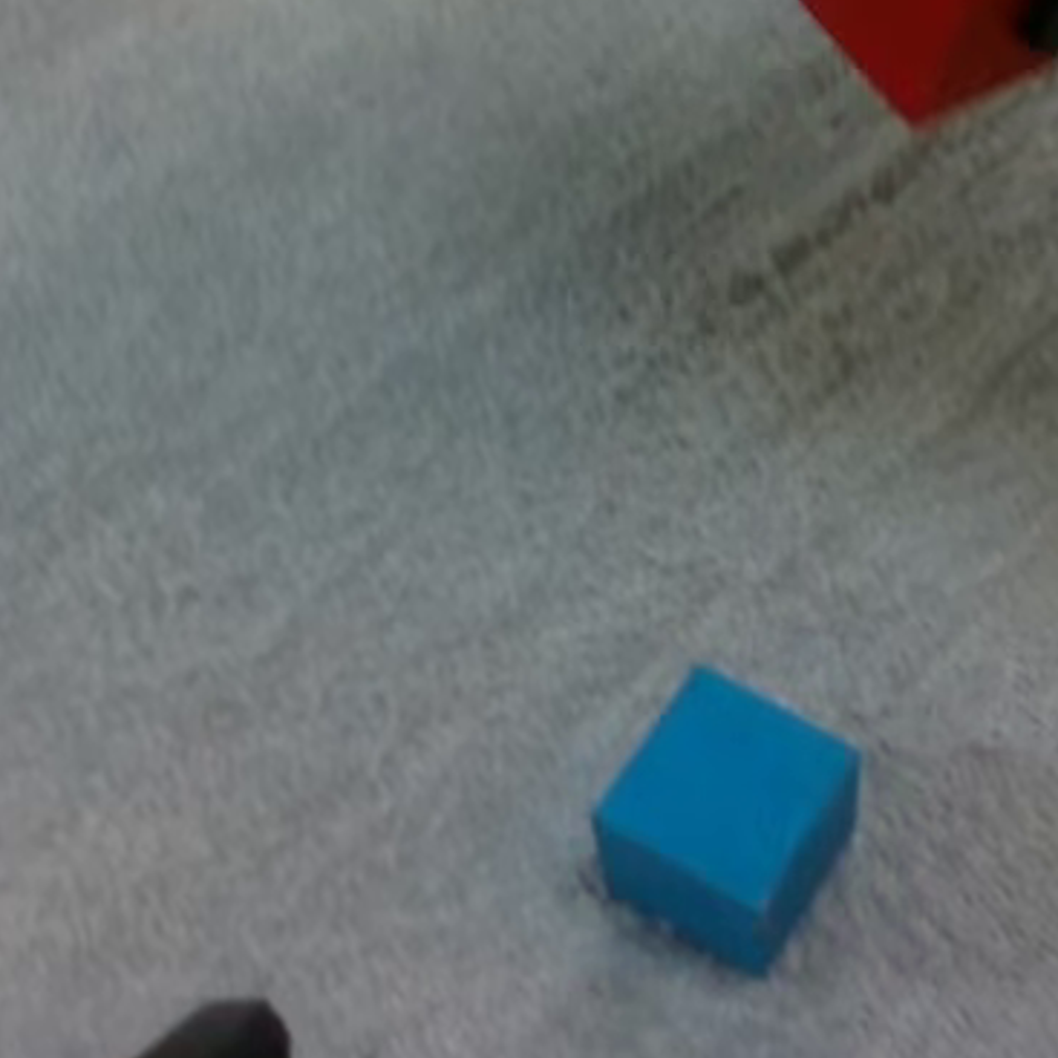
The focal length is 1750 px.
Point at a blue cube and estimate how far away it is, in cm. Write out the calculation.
Position in the image: (725, 825)
Opposite edges: (665, 920), (789, 712)
Size in pixels = sqrt((789 - 665)**2 + (920 - 712)**2) = 242 px
True size ~ 3.9 cm
Distance = focal length * true size / size in pixels = 1750 * 3.9 / 242 = 28.2 cm
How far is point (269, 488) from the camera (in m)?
0.326
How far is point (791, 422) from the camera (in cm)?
34.7
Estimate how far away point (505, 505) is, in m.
0.329
